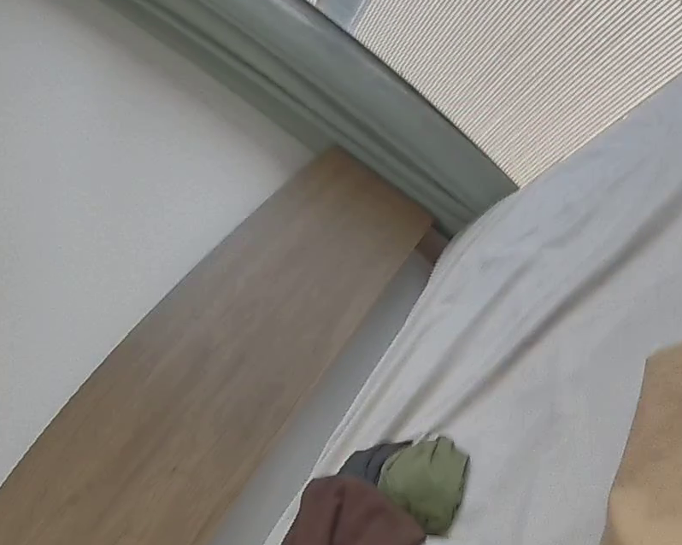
- farther from viewpoint the spot at pixel column 109, row 213 vs the spot at pixel column 364, row 149: spot at pixel column 364, row 149
- the spot at pixel column 236, row 30 z distance from camera (cm): 122.3
- more distant of the spot at pixel column 274, row 32 / the spot at pixel column 131, row 35: spot at pixel column 131, row 35
- distance camera to the spot at pixel column 362, row 58 (cm): 117.7
